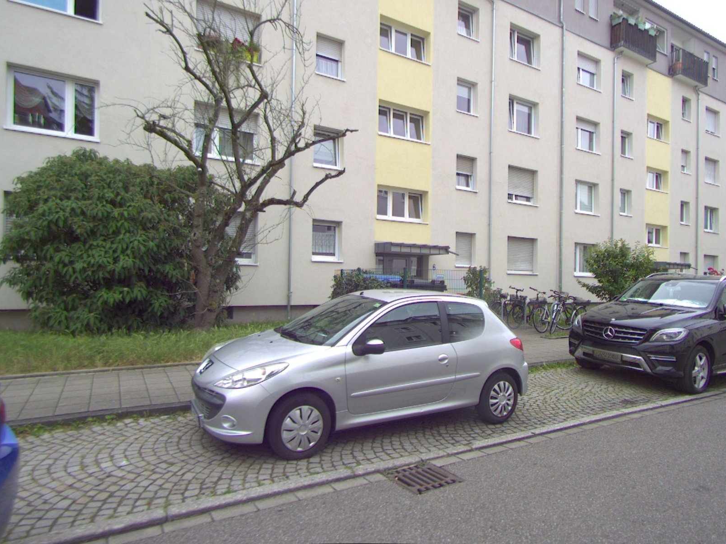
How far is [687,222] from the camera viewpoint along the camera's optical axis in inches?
988

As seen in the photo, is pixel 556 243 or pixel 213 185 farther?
pixel 556 243

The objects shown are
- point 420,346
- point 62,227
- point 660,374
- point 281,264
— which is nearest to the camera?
point 420,346

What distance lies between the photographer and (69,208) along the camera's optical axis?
787 cm

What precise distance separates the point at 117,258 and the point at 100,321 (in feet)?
4.02

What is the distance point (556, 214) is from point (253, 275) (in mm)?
13509

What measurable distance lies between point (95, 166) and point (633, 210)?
76.1 ft

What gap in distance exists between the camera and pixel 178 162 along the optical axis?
9.92 m

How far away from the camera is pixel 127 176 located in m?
8.60

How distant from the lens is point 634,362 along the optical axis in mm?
6898

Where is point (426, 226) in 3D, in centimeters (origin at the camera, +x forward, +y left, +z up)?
(1577, -226, 154)

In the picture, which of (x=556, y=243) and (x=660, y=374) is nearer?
(x=660, y=374)

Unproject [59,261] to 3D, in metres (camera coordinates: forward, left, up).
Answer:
(7.78, 5.27, 0.17)

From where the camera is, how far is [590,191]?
20953 millimetres

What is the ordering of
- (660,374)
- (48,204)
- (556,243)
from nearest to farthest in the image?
(660,374), (48,204), (556,243)

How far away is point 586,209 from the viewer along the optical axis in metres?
20.9

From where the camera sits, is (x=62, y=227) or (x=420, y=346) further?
(x=62, y=227)

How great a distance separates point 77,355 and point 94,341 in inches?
14.6

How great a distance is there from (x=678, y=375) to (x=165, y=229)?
9.28m

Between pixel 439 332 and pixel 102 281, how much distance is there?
22.1 feet

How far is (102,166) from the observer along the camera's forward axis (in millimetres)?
8550

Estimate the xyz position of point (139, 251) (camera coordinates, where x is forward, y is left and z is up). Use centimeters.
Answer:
(808, 403, 36)

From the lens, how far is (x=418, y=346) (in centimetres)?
461
